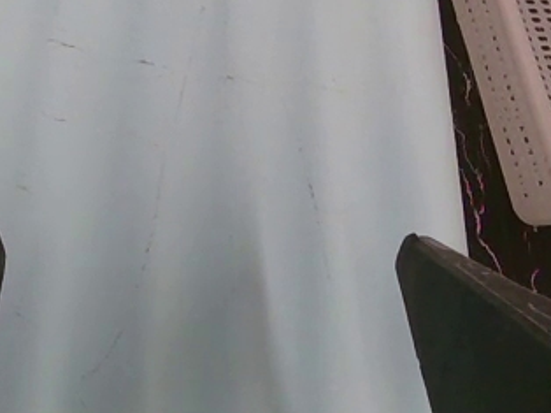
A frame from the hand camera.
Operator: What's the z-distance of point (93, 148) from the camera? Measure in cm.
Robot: 20.9
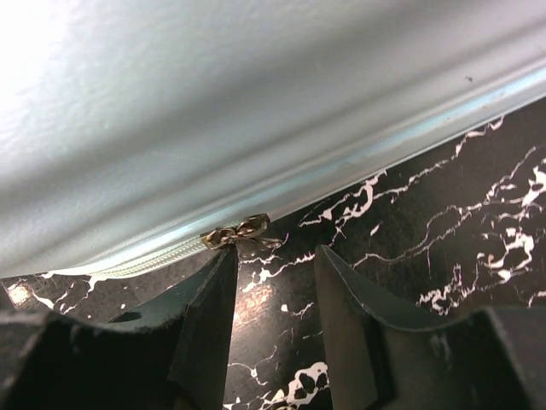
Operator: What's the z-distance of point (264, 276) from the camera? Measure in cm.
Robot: 27.0
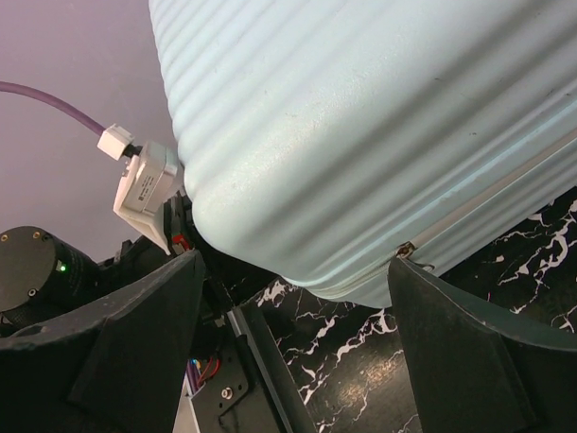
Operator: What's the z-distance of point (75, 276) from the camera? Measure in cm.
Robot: 25.6
